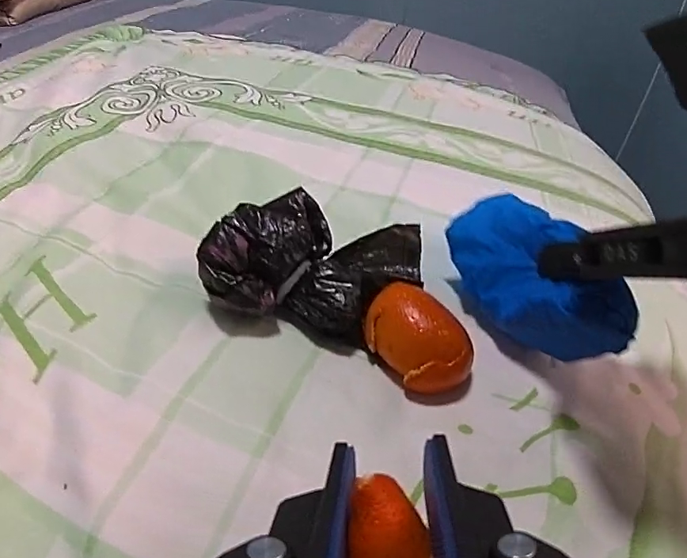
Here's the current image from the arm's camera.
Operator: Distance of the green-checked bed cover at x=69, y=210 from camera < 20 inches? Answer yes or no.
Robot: Yes.
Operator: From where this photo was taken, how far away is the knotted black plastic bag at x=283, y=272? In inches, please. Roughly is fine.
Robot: The depth is 10 inches.
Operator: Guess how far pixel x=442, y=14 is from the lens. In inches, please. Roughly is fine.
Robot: It's about 57 inches away.
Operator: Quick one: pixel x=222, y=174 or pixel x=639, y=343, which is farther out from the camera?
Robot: Pixel x=222, y=174 is the farther one.
